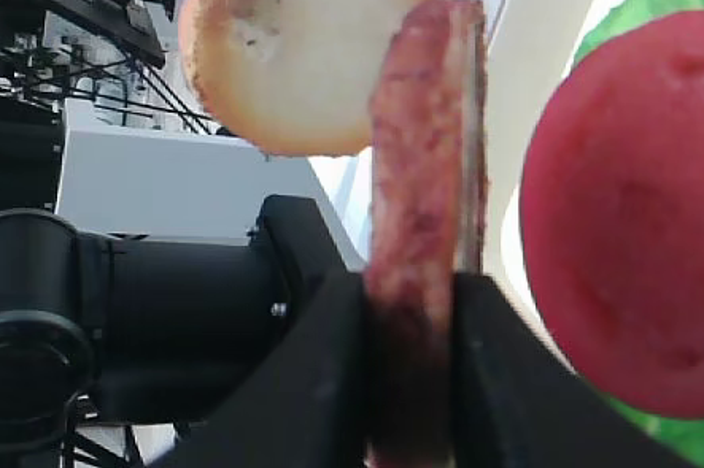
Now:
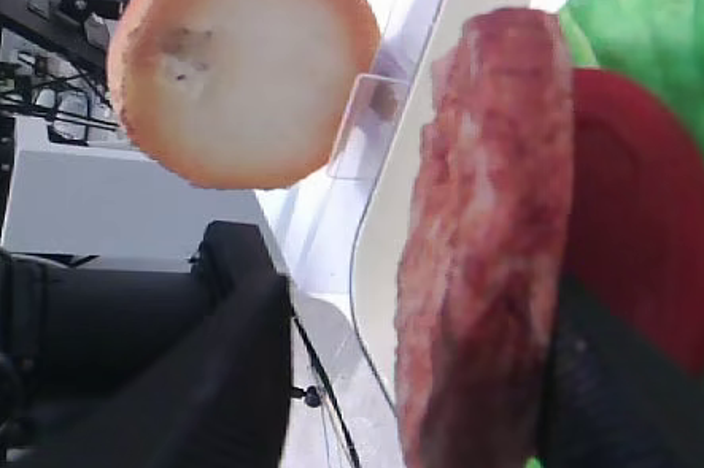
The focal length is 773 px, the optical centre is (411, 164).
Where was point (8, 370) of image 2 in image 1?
[80, 339]
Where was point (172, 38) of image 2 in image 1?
[242, 3]
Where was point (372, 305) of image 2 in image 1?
hidden
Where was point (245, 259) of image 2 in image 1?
[305, 233]
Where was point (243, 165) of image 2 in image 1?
[312, 132]
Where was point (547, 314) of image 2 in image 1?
on the gripper
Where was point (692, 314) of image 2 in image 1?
out of view
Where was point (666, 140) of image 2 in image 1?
out of view
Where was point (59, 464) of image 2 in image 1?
on the gripper
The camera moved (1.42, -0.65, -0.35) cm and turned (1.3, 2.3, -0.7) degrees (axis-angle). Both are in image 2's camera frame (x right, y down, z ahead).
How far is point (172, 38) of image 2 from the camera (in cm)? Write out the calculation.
Match in image 1: (242, 3)
Lens distortion: small
Corrected for the turn = (242, 3) rotated by (-1.3, -2.3, 0.7) degrees = (212, 18)
Shift in x = 212 - 172 = 40 px
Pixels from centre = 212 - 411 = -199 px
Depth = (focal length · move right - pixels from centre · move ahead) / shift = (773 · 1.42 - (-199) · (-0.35)) / 40 = (1097.66 - 69.65) / 40 = 1028.01 / 40 = 25.7 cm
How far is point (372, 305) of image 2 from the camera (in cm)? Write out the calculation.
Match in image 1: hidden, so can't triangulate
Depth ≈ 25.8 cm
